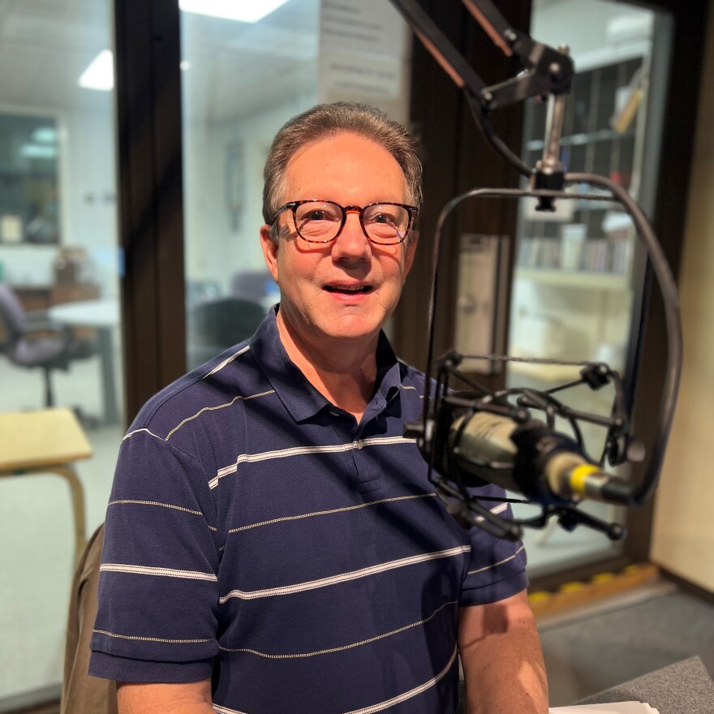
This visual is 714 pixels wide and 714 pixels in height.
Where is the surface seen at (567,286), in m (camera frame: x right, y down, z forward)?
(1.07, -0.36, 3.31)

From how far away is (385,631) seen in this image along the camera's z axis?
3.12 feet

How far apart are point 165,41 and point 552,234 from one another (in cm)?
274

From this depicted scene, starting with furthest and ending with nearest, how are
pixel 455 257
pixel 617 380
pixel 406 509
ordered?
pixel 455 257
pixel 406 509
pixel 617 380

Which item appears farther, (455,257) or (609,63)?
(609,63)

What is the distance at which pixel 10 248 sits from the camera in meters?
1.92

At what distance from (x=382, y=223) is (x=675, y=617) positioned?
7.55ft

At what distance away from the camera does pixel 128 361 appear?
179 centimetres

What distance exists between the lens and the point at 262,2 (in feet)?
6.08

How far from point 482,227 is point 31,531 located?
67.2 inches

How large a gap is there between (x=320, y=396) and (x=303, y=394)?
0.03 metres

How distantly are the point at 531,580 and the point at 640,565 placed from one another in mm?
594

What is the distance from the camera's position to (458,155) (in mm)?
2072

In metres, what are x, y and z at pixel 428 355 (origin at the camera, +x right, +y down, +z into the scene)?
(0.06, 0.00, 0.51)

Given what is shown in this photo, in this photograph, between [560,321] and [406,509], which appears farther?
[560,321]

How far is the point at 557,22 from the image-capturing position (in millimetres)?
2893

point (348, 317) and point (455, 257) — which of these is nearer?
point (348, 317)

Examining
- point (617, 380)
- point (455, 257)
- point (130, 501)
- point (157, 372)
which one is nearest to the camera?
point (617, 380)

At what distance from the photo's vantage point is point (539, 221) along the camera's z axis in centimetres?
390

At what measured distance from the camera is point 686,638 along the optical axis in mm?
2373

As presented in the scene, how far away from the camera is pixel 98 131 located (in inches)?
72.5

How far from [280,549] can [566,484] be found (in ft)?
1.95

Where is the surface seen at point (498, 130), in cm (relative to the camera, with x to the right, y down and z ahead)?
(45, -72, 208)
